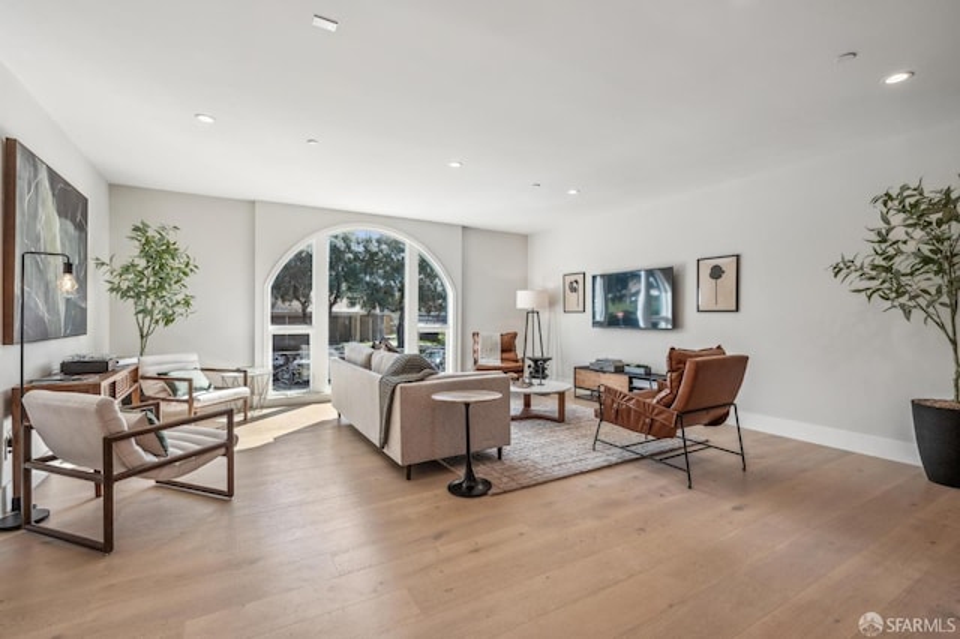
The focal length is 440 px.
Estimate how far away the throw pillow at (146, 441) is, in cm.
256.1
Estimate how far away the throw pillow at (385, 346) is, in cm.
486.7
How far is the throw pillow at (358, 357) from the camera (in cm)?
441.4
